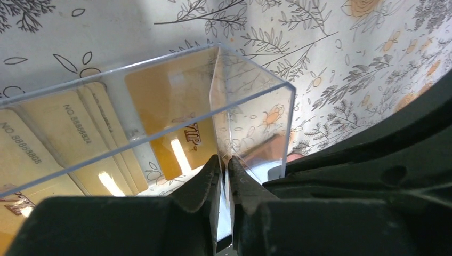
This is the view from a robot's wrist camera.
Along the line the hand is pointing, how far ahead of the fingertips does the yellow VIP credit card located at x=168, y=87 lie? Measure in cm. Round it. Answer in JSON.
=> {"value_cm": 2}
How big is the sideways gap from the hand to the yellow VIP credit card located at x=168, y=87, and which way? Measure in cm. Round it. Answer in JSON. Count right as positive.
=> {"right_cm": -3}
